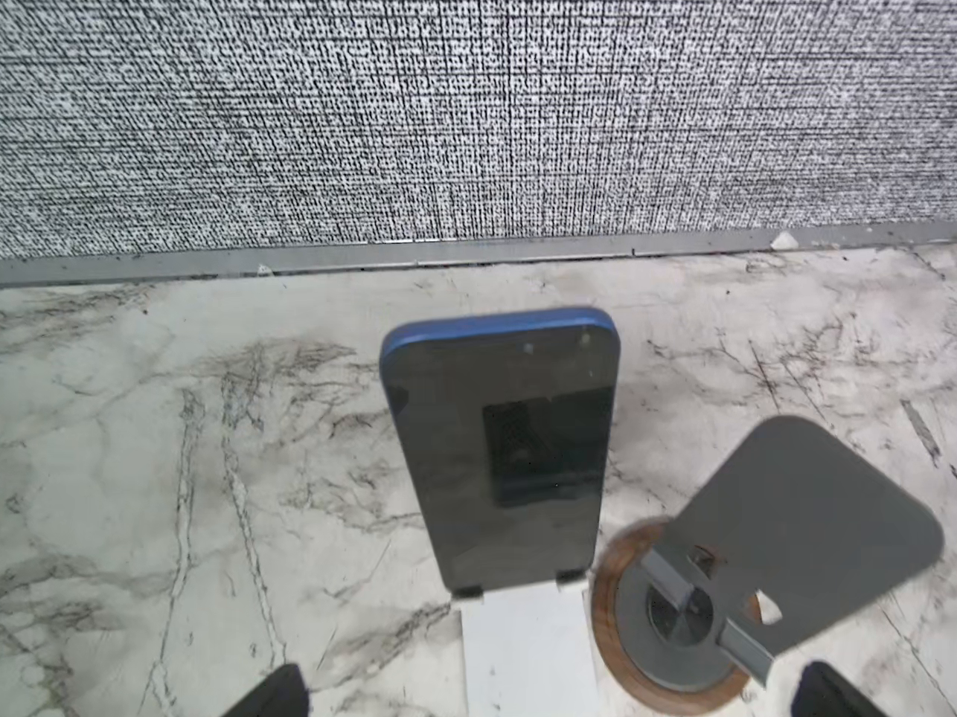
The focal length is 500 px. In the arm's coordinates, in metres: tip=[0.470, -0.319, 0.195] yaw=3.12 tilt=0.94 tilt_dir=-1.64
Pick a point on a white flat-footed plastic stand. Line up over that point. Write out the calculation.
White flat-footed plastic stand: pixel (525, 654)
Spot straight below the gripper: (521, 686)
Offset right in the image ≈ 0.002 m
Offset up in the image ≈ 0.014 m
Image right, in the arm's axes = (cos(yaw), sin(yaw)) = (cos(3.12), sin(3.12)) = (-1.000, 0.022)
Image up, in the arm's axes = (-sin(yaw), cos(yaw)) = (-0.022, -1.000)
Move = offset right * image right + offset up * image up = 0.002 * (-1.000, 0.022) + 0.014 * (-0.022, -1.000) = (-0.002, -0.014) m
Target = tip + move = (0.470, -0.319) + (-0.002, -0.014) = (0.468, -0.333) m
Length of the move = sqrt((-0.002)^2 + (-0.014)^2) = 0.014 m
Lined up to begin with (within 0.02 m)? 0.014 < 0.02, so yes
